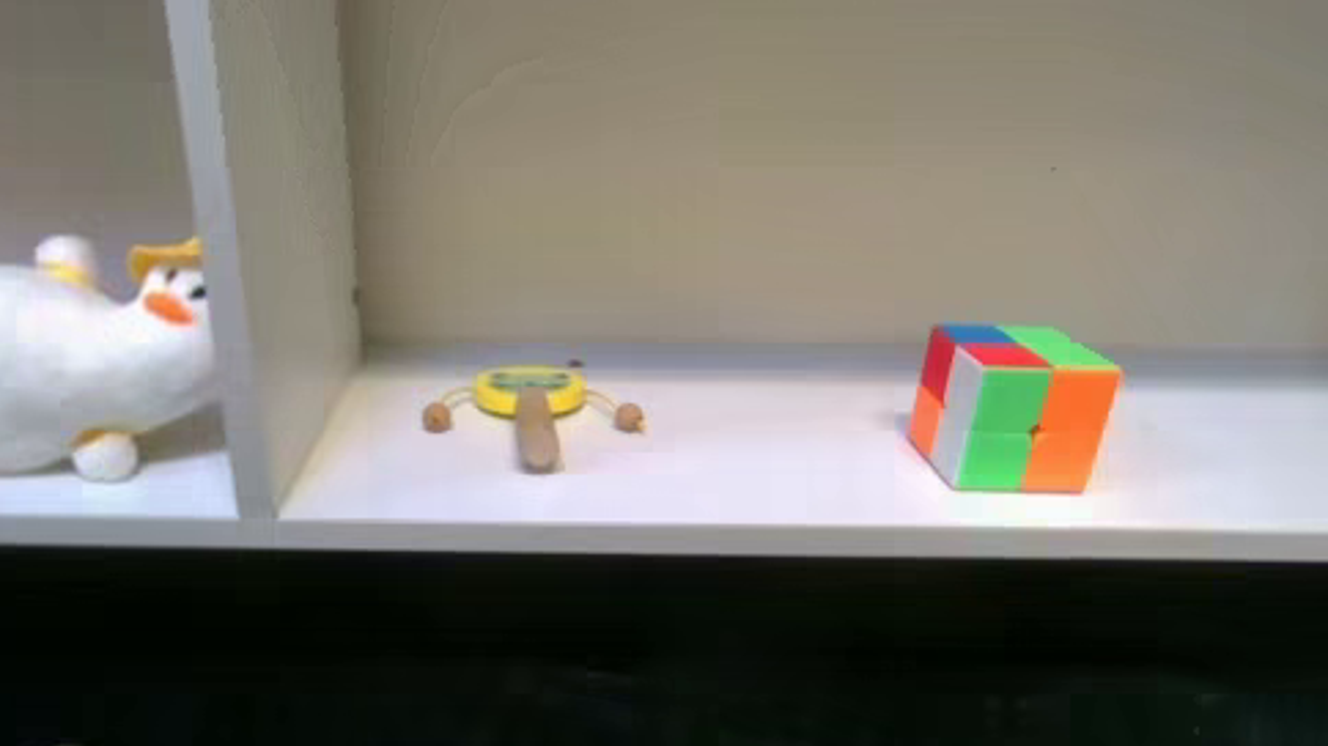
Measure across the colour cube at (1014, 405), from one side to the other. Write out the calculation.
Actual span ≈ 6.3 cm
Edge pixels: (1007, 491), (1021, 327)
Span in pixels = √((1021 − 1007)² + (491 − 327)²) = 165 px
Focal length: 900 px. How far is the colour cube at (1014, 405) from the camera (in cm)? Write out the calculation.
Distance = focal length × actual span / span in pixels = 900 × 6.3 / 165 = 34.4 cm
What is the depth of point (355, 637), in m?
0.385
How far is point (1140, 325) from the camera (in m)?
0.481
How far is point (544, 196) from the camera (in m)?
0.436
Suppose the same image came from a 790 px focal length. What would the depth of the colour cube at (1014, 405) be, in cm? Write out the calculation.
Distance = focal length × actual span / span in pixels = 790 × 6.3 / 165 = 30.2 cm
